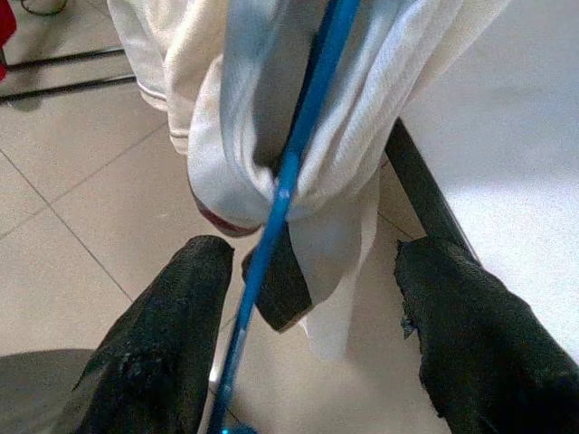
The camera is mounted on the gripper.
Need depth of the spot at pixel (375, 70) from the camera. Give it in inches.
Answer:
3.0
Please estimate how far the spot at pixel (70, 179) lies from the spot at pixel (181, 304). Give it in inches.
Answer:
41.9
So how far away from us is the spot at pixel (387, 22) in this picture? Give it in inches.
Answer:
2.9
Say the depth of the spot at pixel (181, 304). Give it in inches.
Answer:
2.7
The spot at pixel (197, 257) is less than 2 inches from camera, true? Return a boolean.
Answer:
False
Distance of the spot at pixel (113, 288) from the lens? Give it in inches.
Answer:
32.3
